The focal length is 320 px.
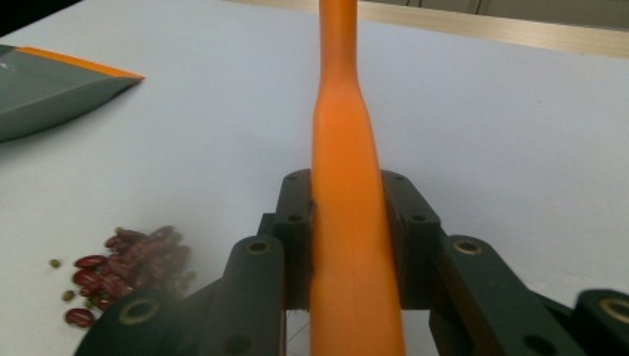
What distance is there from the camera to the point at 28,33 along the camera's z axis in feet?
1.253

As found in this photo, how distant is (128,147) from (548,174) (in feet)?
0.913

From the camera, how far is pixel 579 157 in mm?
197

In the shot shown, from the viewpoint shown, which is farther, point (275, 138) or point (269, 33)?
point (269, 33)

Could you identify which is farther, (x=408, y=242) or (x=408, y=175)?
(x=408, y=175)

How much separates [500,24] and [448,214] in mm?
295

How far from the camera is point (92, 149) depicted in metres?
0.235

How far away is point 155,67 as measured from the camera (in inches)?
12.10

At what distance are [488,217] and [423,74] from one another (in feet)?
0.465

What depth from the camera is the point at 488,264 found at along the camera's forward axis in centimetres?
6.3

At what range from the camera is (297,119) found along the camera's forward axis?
240 mm

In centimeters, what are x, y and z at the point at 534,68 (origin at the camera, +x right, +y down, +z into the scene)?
(18.2, -9.0, 26.2)

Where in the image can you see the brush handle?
(344, 147)

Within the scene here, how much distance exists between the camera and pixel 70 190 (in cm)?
20.9

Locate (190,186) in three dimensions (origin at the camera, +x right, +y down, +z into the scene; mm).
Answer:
(-78, 5, 204)

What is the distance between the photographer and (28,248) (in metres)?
0.181

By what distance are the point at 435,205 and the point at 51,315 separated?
0.671 ft

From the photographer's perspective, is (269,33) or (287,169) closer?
(287,169)
